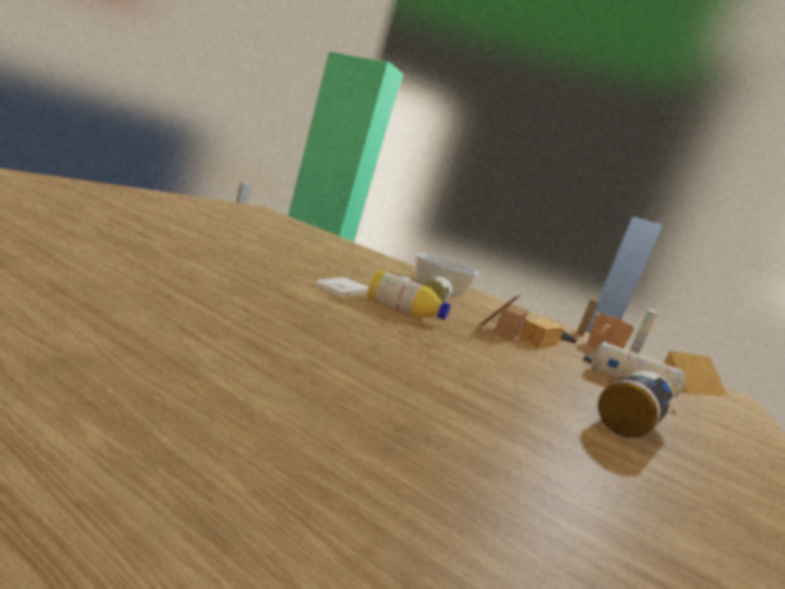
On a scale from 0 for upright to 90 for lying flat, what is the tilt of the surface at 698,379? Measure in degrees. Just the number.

47

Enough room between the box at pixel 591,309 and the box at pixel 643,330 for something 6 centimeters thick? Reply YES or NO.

YES

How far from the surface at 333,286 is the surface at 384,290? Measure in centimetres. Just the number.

9

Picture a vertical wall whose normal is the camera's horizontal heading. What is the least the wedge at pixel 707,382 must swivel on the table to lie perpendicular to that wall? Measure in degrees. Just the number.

58

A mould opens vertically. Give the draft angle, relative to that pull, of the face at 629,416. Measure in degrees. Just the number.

0

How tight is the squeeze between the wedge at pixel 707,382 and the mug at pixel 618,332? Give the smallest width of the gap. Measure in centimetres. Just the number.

9

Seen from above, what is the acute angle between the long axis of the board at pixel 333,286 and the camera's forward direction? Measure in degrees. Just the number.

21

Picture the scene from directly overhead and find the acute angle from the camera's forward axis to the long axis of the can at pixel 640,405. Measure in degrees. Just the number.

38

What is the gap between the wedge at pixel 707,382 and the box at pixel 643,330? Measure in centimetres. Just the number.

9

